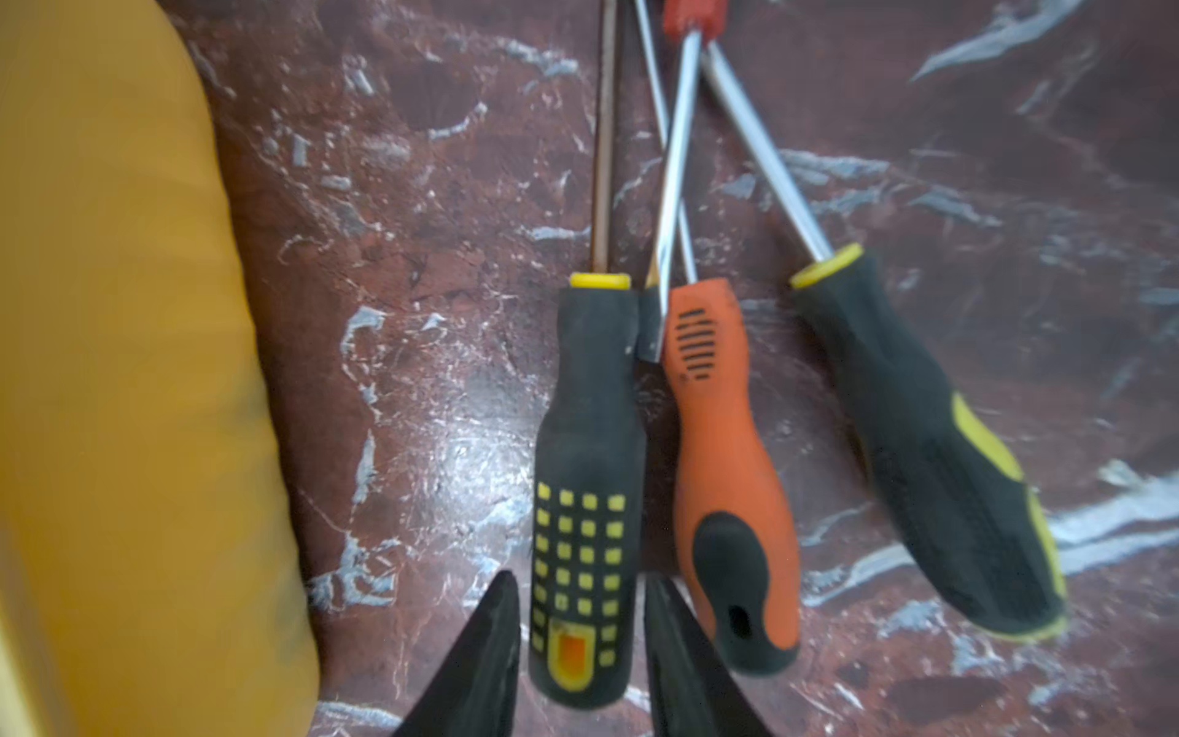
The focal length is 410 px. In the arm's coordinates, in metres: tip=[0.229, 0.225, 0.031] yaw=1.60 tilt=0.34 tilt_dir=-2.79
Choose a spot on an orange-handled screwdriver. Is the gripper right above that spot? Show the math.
Orange-handled screwdriver: pixel (734, 523)
Where the gripper would land: (581, 599)
Gap right in the picture ~ 0.033 m
Gap up in the picture ~ 0.021 m
Picture right, in the arm's axes = (cos(yaw), sin(yaw)) = (cos(1.60), sin(1.60)) = (-0.029, 1.000)
Picture up, in the arm's axes = (-sin(yaw), cos(yaw)) = (-1.000, -0.029)
Move = gap right * picture right + gap up * picture up = 0.033 * (-0.029, 1.000) + 0.021 * (-1.000, -0.029) = (-0.022, 0.032) m
Target = tip + move = (0.229, 0.225) + (-0.022, 0.032) = (0.207, 0.257) m
Distance to move = sqrt((-0.022)**2 + 0.032**2) = 0.039 m
Lined up (within 0.02 m)? 0.039 >= 0.02, so no
